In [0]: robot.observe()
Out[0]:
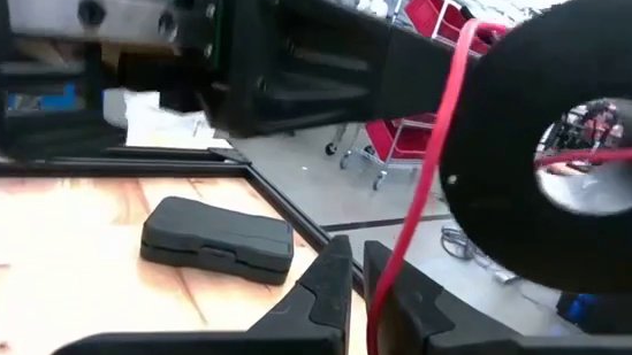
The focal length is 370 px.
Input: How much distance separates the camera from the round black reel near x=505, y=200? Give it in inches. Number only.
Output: 3.6
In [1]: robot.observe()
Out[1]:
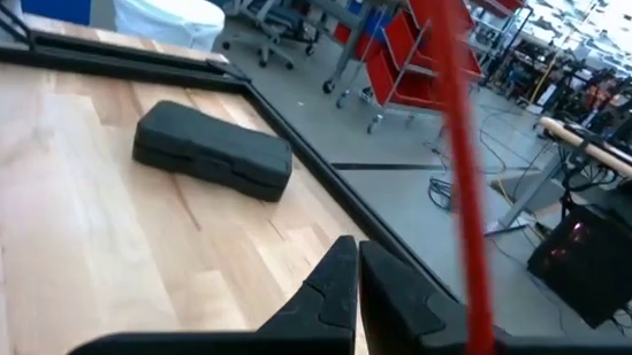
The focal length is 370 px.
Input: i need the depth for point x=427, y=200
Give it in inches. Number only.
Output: 93.2
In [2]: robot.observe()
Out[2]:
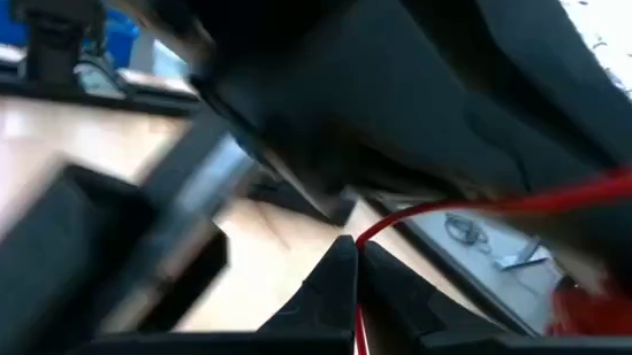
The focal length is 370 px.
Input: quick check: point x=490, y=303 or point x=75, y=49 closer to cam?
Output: point x=490, y=303
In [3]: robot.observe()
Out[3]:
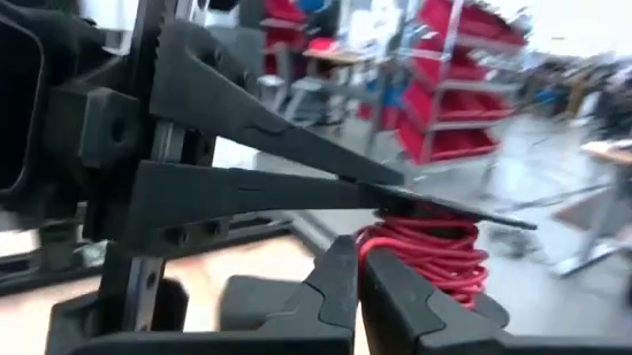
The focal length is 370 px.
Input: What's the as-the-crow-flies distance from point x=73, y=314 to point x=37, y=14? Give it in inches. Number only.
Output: 3.4
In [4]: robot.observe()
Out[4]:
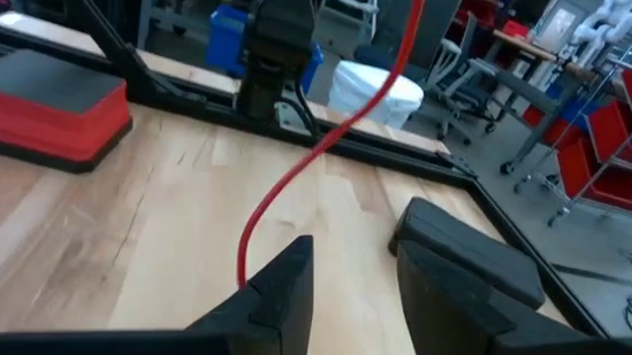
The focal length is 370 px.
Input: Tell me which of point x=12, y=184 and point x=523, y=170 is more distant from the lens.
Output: point x=523, y=170
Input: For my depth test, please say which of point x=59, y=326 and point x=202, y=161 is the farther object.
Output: point x=202, y=161
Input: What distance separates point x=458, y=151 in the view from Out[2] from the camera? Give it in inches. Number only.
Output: 2.4
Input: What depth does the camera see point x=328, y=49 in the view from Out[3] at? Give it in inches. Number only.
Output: 158.6
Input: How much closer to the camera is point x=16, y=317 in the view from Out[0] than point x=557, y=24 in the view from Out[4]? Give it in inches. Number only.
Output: 130.7
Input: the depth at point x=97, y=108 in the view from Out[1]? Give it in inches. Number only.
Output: 16.8
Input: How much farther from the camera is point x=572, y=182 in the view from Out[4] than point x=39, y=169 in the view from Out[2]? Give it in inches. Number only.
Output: 90.3
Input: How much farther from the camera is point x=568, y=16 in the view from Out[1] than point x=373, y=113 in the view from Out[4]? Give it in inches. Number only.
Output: 109.3
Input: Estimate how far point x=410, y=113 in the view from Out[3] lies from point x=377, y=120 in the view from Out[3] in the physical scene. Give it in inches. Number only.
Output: 16.1
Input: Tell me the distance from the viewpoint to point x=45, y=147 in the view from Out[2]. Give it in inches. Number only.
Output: 14.8
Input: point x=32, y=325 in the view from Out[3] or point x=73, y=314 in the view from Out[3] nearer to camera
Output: point x=73, y=314 in the view from Out[3]
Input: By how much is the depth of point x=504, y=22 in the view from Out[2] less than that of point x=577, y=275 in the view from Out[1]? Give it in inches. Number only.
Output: 73.4
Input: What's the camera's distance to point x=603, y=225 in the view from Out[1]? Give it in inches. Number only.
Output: 72.4
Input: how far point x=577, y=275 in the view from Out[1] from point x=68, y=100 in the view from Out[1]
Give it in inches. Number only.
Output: 91.7
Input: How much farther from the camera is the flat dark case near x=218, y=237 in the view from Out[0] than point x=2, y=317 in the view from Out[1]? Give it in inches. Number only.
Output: 7.0
